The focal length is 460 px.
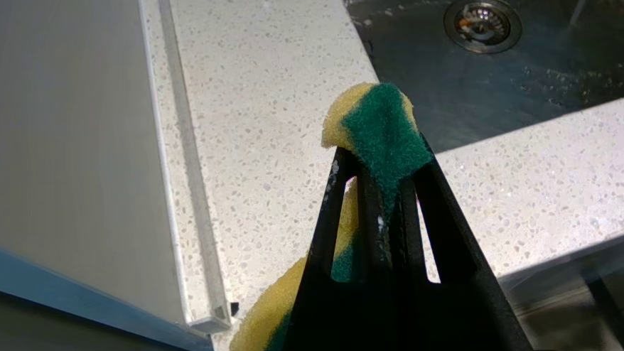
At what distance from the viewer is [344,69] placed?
0.385m

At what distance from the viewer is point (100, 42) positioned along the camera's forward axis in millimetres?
271

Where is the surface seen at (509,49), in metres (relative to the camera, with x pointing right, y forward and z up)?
(0.280, 0.637, 0.179)

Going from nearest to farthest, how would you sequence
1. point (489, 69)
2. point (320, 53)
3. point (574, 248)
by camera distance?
point (574, 248), point (320, 53), point (489, 69)

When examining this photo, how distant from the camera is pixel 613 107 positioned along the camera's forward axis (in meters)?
0.333

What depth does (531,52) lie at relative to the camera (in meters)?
0.633

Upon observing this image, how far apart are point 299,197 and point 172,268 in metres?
0.094

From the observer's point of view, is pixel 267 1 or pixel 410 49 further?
pixel 410 49

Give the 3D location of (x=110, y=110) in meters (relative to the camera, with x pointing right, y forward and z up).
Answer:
(-0.108, 0.254, 0.035)

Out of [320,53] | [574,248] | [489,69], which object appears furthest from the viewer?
[489,69]

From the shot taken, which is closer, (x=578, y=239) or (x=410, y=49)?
(x=578, y=239)

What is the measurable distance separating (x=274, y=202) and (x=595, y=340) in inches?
39.29

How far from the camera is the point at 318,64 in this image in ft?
1.282

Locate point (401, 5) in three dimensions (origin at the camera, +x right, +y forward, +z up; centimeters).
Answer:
(13.4, 68.4, 25.6)

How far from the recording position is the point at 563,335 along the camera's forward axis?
3.307ft

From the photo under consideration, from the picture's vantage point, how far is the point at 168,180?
0.309 metres

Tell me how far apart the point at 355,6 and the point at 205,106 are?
0.395 m

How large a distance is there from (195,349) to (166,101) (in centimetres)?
16.9

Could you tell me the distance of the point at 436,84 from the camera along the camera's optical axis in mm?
609

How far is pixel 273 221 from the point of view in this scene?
1.026 feet

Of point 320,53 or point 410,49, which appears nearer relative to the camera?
point 320,53

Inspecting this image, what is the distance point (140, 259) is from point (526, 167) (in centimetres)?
25.3

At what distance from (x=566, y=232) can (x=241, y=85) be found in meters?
0.268
